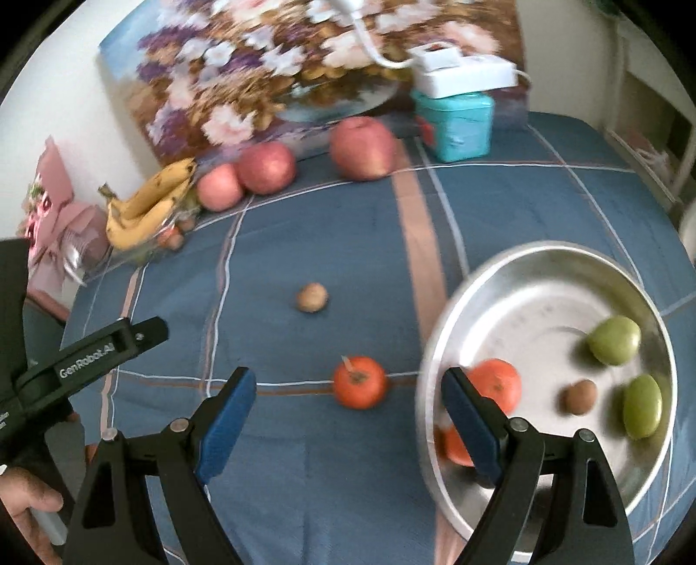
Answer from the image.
distance from camera to the spot at (277, 156): 28.3 cm
the spot at (535, 108) to the spot at (331, 454) depth separation: 12.7 cm
the spot at (473, 479) or the spot at (209, 191) in front: the spot at (473, 479)
